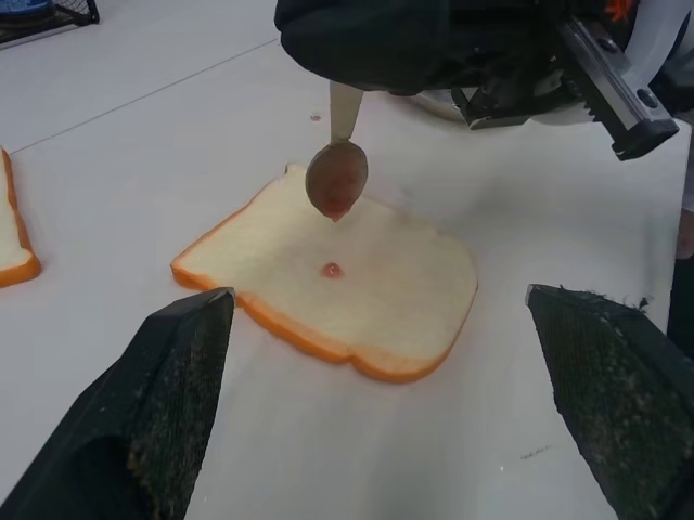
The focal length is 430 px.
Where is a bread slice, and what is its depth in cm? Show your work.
Position in the image: (347, 277)
Edge pixels: (225, 220), (459, 331)
Size in pixels = sqrt((459 - 225)**2 + (331 - 220)**2) = 259 px
Actual size ~ 14.2 cm
Depth = focal length * actual size / size in pixels = 430 * 14.2 / 259 = 23.6 cm
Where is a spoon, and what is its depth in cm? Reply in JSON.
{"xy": [337, 172], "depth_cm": 18.3}
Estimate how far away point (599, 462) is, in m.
0.07
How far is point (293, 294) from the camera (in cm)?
21.3
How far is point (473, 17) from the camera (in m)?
0.11
